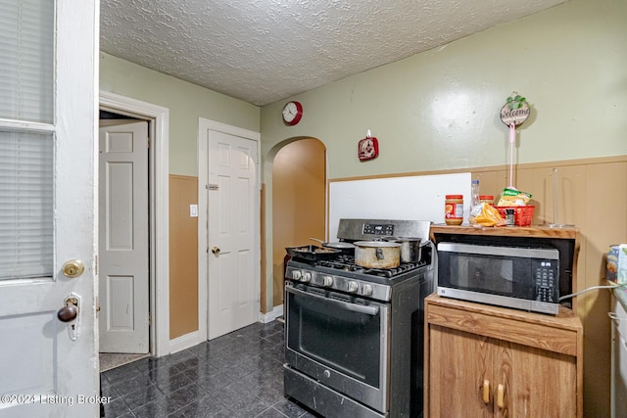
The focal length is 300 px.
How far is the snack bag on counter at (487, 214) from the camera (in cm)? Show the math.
Edges: (468, 219), (505, 219)
Real size ≈ 18.5 cm
Size in pixels = 505 − 468 = 37 px
Depth = focal length × real size ÷ size in pixels = 300 × 18.5 ÷ 37 = 150.0 cm
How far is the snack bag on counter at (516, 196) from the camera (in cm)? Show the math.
Edges: (499, 196), (531, 196)
Real size ≈ 16.8 cm
Size in pixels = 531 − 499 = 32 px
Depth = focal length × real size ÷ size in pixels = 300 × 16.8 ÷ 32 = 157.5 cm
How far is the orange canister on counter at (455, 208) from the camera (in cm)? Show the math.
Edges: (453, 194), (453, 225)
Real size ≈ 17.3 cm
Size in pixels = 225 − 194 = 31 px
Depth = focal length × real size ÷ size in pixels = 300 × 17.3 ÷ 31 = 167.4 cm
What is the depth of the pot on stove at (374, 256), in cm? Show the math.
Edges: (354, 254), (400, 255)
Real size ≈ 26.9 cm
Size in pixels = √((400 − 354)² + (255 − 254)²) = 46 px
Depth = focal length × real size ÷ size in pixels = 300 × 26.9 ÷ 46 = 175.4 cm
